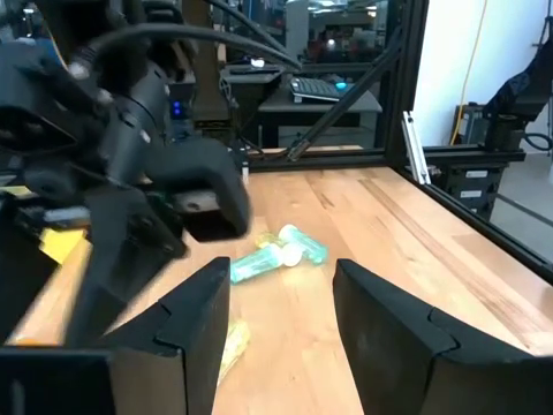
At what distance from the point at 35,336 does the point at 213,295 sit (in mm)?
357

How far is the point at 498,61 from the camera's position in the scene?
367.3 cm

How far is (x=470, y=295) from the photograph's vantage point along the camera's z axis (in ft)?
1.377

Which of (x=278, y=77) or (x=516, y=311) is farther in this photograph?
(x=278, y=77)

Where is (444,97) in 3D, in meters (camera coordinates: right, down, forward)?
(1.619, -1.069, 3.737)

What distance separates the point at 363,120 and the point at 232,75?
19.15 inches

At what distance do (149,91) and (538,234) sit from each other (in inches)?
130.29

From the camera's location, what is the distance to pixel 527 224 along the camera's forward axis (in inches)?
118.30

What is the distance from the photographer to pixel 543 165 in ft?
13.006

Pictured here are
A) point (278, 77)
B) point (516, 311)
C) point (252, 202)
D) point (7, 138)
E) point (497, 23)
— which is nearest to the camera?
point (7, 138)

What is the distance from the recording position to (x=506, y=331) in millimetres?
366

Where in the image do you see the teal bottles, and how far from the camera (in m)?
(270, 259), 0.442 m

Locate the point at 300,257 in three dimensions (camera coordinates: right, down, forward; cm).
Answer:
(2.8, 6.2, 46.3)

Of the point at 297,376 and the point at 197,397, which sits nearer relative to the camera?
the point at 197,397

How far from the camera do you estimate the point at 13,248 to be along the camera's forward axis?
0.197m

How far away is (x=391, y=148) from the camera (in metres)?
0.851

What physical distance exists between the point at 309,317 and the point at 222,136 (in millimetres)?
436

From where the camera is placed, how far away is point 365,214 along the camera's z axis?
0.617 metres
